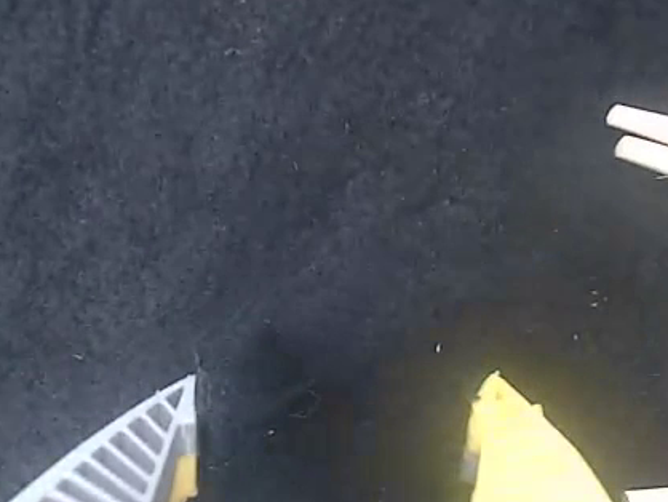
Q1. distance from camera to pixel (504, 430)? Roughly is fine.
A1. It's 4 inches away.

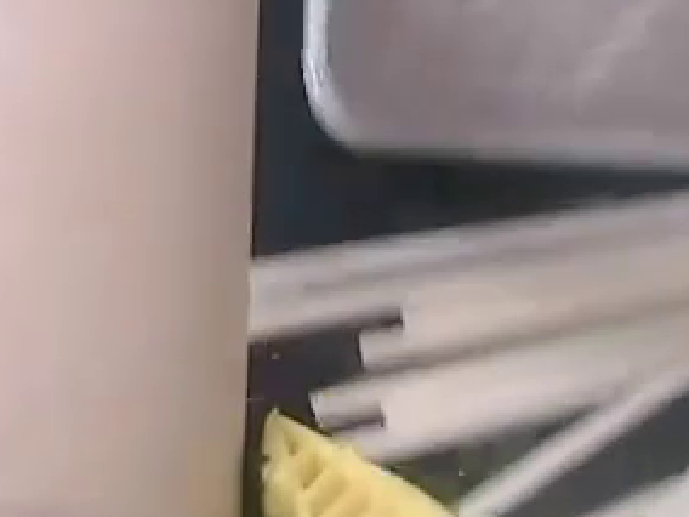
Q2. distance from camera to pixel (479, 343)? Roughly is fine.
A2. It's 11 inches away.

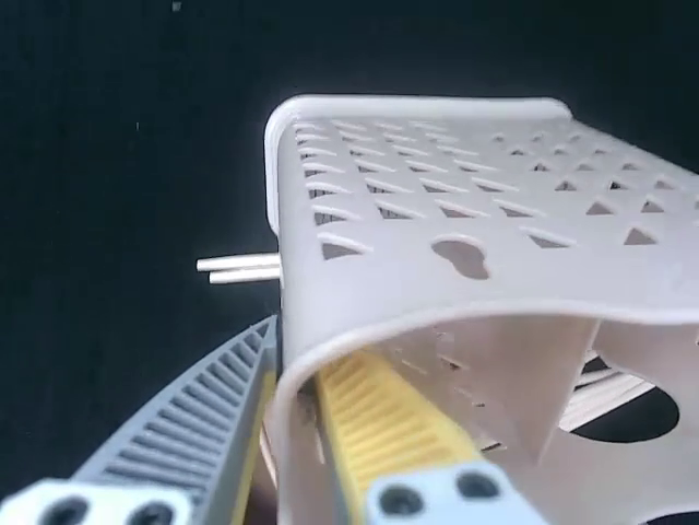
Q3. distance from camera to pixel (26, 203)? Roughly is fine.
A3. It's 9 inches away.

